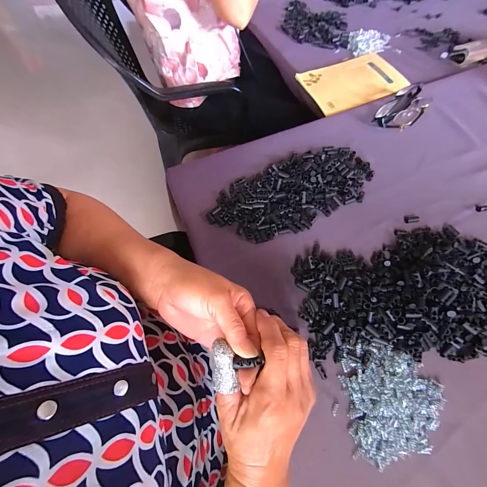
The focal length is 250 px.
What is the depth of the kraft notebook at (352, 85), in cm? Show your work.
Edge pixels: (295, 75), (410, 84)
Real size ≈ 25.1 cm
Size in the image = √((410 - 295)² + (84 - 75)²) = 115 px
Depth = focal length × real size / size in the image = 250 × 25.1 / 115 = 54.6 cm
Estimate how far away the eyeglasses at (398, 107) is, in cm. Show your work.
Edge pixels: (376, 125), (422, 85)
Real size ≈ 11.6 cm
Size in the image = √((422 - 376)² + (125 - 85)²) = 61 px
Depth = focal length × real size / size in the image = 250 × 11.6 / 61 = 47.5 cm
